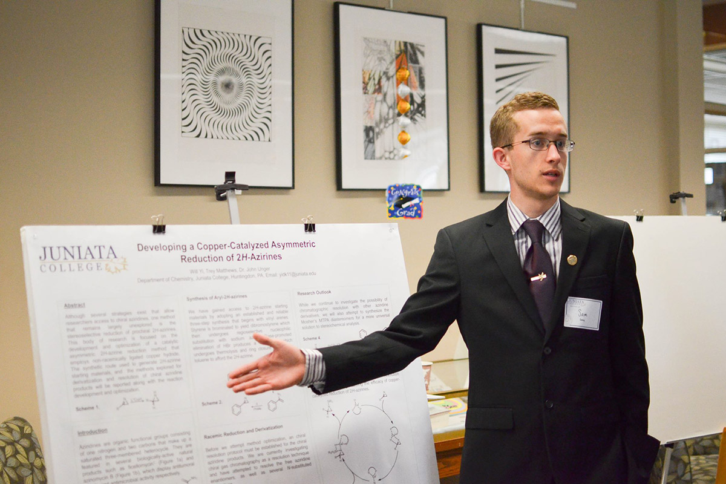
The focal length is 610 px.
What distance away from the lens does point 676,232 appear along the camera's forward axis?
2.67 metres

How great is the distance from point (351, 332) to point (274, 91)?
1.34 metres

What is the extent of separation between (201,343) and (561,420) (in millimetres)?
952

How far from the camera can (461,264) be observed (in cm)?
170

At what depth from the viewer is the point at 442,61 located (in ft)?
10.2

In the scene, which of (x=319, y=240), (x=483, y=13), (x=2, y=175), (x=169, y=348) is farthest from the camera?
(x=483, y=13)

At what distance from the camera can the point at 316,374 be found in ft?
4.92

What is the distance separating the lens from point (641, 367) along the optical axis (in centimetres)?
162

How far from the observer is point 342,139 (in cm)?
286

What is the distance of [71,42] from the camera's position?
2.38m

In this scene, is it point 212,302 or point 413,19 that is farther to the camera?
point 413,19

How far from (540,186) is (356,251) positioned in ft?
2.00

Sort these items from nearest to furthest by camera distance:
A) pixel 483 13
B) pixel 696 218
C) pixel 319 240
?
pixel 319 240
pixel 696 218
pixel 483 13

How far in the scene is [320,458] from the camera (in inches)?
65.8

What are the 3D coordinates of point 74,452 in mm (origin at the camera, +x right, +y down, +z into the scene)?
(-668, 487, 1398)

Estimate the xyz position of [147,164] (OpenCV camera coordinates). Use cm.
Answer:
(-89, -32, 250)

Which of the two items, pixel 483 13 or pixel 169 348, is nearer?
pixel 169 348

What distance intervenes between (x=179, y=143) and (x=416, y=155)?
116 centimetres

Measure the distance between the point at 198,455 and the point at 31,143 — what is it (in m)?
1.48

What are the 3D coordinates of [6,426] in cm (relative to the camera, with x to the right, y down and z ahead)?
(-123, 64, 209)

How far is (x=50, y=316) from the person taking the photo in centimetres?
145

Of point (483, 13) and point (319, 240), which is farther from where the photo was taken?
point (483, 13)

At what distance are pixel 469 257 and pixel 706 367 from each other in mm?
1543
